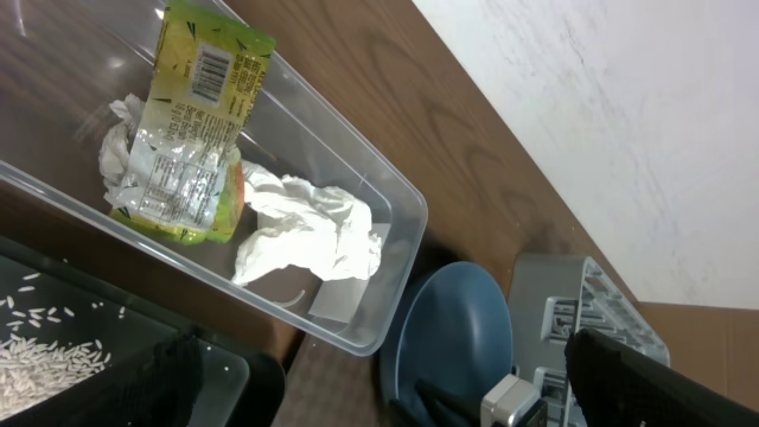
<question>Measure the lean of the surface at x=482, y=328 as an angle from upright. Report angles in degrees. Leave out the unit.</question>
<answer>28</answer>
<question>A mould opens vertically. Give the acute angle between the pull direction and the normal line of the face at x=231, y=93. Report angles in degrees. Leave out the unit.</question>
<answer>31</answer>
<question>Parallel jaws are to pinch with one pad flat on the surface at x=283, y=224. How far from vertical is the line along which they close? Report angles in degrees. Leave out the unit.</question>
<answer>43</answer>
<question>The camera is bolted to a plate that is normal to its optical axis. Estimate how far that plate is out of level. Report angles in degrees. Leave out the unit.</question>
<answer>42</answer>
